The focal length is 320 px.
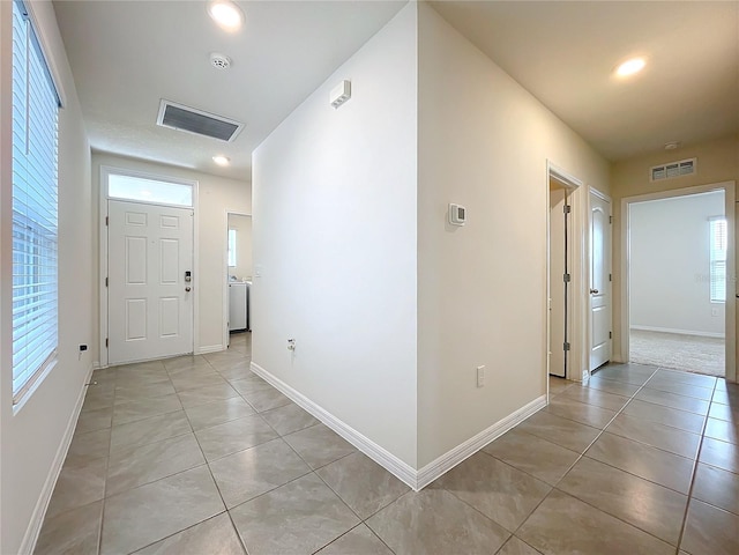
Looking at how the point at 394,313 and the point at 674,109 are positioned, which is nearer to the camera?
the point at 394,313

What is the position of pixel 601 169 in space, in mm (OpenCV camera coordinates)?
(2757, -1286, 3824)

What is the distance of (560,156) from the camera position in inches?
116

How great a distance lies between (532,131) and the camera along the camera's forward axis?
256cm

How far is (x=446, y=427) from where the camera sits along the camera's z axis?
6.09ft

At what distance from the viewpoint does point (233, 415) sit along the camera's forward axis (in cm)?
254

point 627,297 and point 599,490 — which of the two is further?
point 627,297

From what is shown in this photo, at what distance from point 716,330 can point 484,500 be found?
6.89m

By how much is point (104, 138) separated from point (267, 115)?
196 centimetres

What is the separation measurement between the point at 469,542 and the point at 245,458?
4.33 feet

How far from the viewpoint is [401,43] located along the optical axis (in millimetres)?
1766

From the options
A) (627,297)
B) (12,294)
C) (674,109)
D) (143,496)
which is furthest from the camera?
(627,297)

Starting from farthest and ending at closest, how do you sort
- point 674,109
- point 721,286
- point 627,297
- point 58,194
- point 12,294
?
point 721,286, point 627,297, point 674,109, point 58,194, point 12,294

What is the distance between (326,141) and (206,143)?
6.21 feet

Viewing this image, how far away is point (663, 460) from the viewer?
1918mm

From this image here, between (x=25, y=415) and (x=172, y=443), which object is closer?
(x=25, y=415)

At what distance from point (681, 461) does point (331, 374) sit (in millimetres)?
2207

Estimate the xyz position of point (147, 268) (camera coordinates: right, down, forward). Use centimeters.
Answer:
(-287, -11, 414)

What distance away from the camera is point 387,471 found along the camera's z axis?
1.82 m

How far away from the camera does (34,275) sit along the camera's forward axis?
1521 millimetres

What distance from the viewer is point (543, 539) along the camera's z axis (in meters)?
1.35

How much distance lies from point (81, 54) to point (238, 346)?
386 centimetres

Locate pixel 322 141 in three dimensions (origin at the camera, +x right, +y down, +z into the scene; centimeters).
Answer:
(-36, -104, 246)
